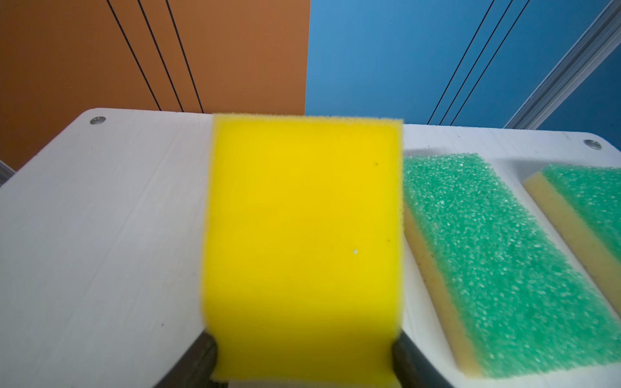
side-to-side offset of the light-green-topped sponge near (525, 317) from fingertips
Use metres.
right: 0.099

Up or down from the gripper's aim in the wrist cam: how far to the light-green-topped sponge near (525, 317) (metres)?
down: 0.002

